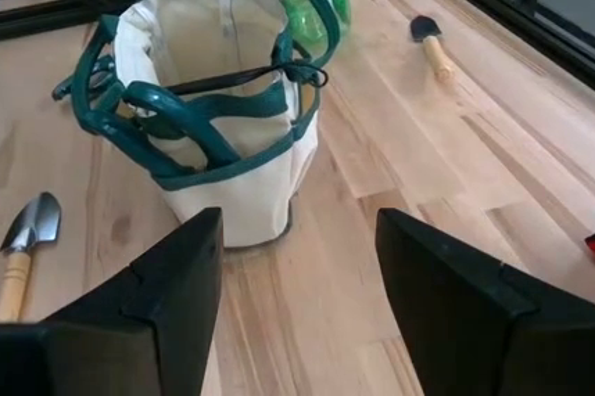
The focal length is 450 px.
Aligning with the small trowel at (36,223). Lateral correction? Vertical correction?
The move is 212 mm to the left and 145 mm down.
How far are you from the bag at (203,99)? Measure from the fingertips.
That's about 157 mm.
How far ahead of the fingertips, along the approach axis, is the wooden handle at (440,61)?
405 mm along the approach axis.
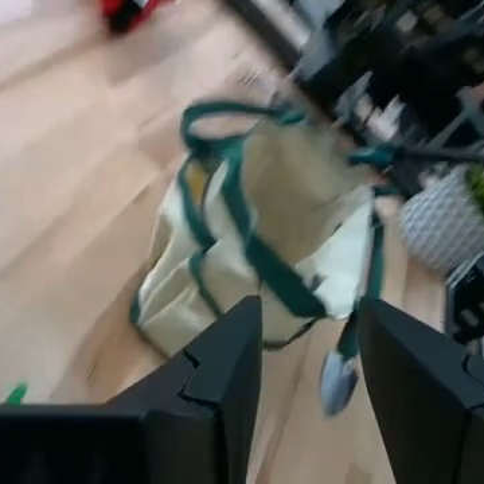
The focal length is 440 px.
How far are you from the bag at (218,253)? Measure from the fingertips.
That's about 169 mm.
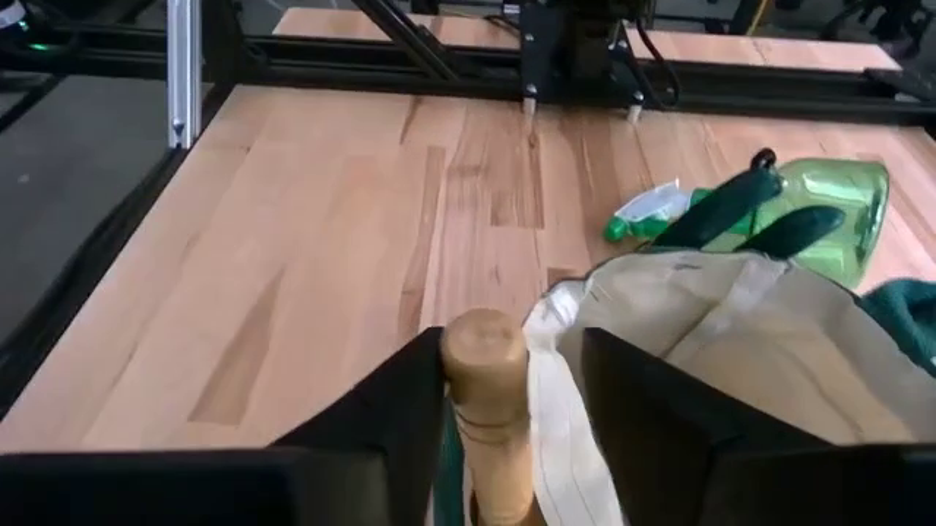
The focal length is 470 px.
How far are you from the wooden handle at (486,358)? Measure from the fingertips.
That's about 20 mm.
